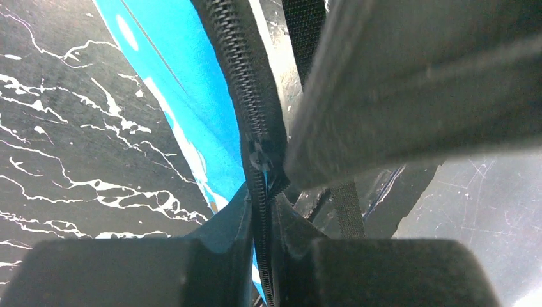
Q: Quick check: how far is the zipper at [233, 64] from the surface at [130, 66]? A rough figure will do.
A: 194 mm
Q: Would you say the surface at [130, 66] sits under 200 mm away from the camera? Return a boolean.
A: false
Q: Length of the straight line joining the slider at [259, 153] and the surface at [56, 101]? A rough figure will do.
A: 227 mm
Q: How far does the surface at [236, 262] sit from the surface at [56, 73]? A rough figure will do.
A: 248 mm
